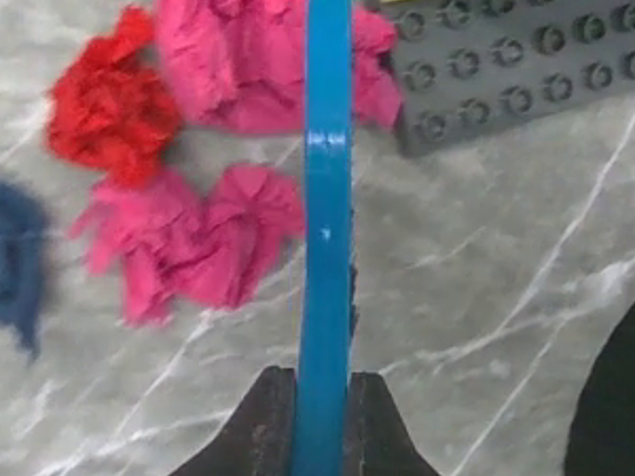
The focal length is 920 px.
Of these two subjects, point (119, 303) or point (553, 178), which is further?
point (553, 178)

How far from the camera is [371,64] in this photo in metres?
0.291

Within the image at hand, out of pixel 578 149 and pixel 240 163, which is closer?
pixel 240 163

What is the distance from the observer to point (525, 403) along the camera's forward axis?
331mm

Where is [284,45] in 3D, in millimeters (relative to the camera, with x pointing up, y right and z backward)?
(56, -9, -273)

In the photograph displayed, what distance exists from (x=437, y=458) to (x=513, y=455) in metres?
0.031

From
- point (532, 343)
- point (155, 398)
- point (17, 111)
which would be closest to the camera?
point (17, 111)

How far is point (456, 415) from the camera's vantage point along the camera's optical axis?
1.057 feet

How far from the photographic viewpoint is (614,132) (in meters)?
0.331

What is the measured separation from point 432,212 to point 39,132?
0.128m

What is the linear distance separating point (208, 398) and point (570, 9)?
0.566ft

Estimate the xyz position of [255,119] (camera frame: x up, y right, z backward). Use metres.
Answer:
(0.036, -0.019, -0.281)

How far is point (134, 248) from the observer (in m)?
0.261

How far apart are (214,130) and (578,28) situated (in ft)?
0.407

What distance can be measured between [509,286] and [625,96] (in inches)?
3.23

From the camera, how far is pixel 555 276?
0.329 m

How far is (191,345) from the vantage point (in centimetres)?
28.8

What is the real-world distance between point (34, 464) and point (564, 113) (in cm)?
21.0

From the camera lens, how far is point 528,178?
32.1 centimetres

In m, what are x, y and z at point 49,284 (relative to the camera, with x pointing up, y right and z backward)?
(-0.014, -0.078, -0.271)

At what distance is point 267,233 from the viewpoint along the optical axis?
28.1 centimetres

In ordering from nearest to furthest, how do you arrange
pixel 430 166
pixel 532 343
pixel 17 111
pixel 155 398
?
pixel 17 111, pixel 155 398, pixel 430 166, pixel 532 343

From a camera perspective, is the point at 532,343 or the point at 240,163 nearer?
the point at 240,163
